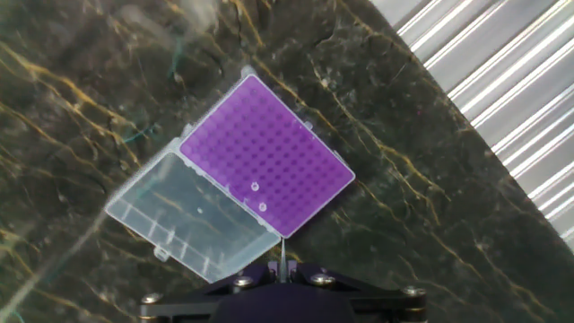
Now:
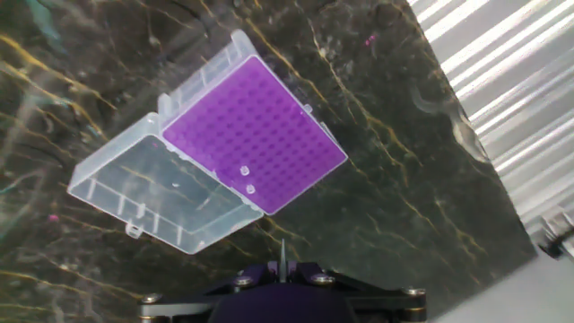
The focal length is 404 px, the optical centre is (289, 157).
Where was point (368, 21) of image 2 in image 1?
[362, 52]
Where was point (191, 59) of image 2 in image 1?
[209, 93]
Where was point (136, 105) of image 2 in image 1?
[165, 135]
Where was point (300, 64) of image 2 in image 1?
[305, 94]
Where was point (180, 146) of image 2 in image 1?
[195, 161]
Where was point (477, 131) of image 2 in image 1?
[504, 162]
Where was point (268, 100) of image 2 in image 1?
[269, 116]
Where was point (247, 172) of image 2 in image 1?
[256, 188]
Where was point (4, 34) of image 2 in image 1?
[63, 76]
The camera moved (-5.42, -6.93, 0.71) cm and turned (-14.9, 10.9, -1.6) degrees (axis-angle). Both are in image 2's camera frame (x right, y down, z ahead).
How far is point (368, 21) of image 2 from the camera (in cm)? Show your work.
In image 1: (362, 52)
Lens distortion: small
Without the rotation = (362, 52) rotated by (14.9, -10.9, 1.6) degrees = (292, -67)
Disparity in y = -67 − 21 = -88 px
Pixels from centre = -67 − 157 = -224 px
Depth = (focal length × move down − pixels from centre × move ahead) / disparity = (404 × (-6.93) − (-224) × 0.71) / (-88) = (-2799.72 − (-159.04)) / (-88) = -2640.68 / (-88) = 30.0 cm
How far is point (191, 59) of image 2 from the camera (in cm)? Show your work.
In image 1: (209, 93)
Lens distortion: small
Without the rotation = (209, 93) rotated by (14.9, -10.9, 1.6) degrees = (118, -34)
Disparity in y = -34 − 59 = -93 px
Pixels from centre = -34 − 157 = -191 px
Depth = (focal length × move down − pixels from centre × move ahead) / disparity = (404 × (-6.93) − (-191) × 0.71) / (-93) = (-2799.72 − (-135.61)) / (-93) = -2664.11 / (-93) = 28.6 cm
